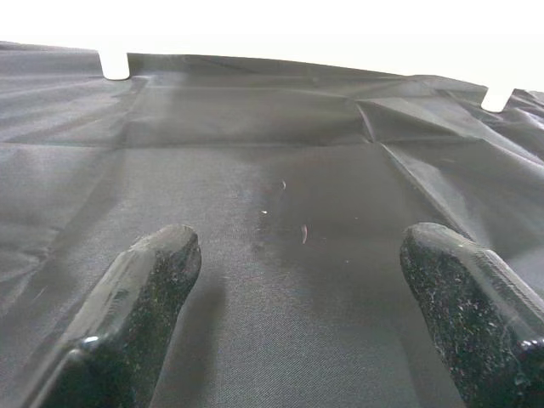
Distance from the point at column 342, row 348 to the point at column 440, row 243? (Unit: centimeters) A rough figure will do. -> roughly 7 cm
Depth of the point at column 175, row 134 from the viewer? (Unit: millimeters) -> roughly 285 mm
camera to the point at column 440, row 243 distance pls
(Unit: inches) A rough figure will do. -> roughly 3 in
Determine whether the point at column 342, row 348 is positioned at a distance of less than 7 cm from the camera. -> no
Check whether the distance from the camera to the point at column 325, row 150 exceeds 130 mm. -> yes
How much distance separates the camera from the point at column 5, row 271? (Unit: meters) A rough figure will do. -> roughly 0.16 m
